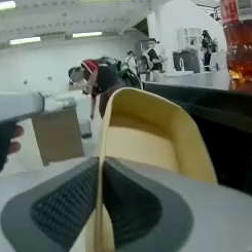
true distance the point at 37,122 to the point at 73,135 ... 0.37 metres.
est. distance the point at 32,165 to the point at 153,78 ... 2.93 metres.
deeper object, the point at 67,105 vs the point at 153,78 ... The point at 153,78.
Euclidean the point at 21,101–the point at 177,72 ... 3.76 metres.
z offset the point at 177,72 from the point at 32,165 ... 1.60 metres.
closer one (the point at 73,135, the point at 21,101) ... The point at 21,101.
